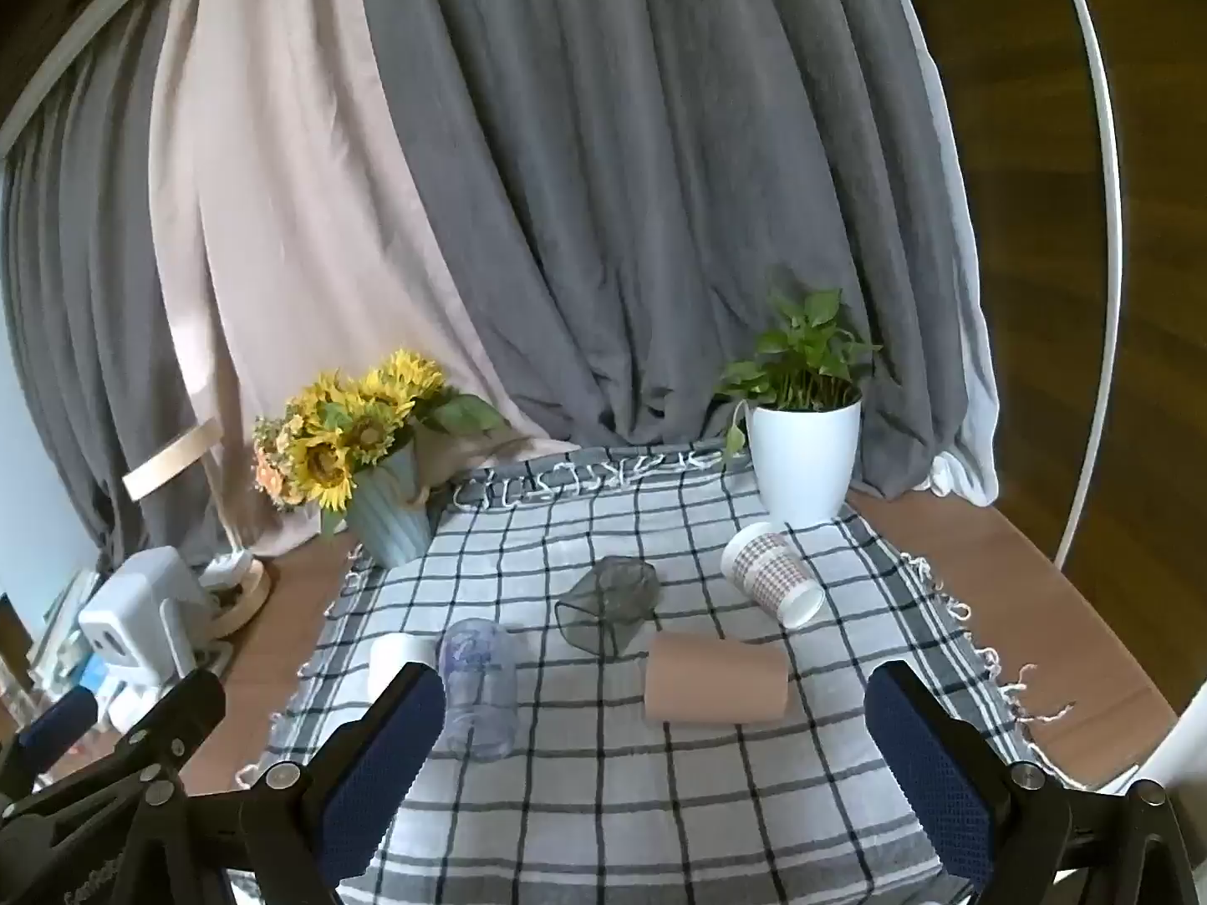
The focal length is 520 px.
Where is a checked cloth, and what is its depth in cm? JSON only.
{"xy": [625, 840], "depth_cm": 31.3}
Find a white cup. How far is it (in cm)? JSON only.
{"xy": [393, 651], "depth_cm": 41.6}
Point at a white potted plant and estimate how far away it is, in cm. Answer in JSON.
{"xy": [797, 390], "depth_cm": 56.8}
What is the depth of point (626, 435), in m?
0.750
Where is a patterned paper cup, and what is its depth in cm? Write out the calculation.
Position in the image: (760, 561)
Edge pixels: (737, 533), (805, 623)
Size in the image = √((805 - 737)² + (623 - 533)²) = 113 px
Physical size ≈ 10.9 cm
Depth = focal length · physical size / size in the image = 520 · 10.9 / 113 = 50.2 cm
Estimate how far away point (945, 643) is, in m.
0.415
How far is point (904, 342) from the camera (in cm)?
52.5
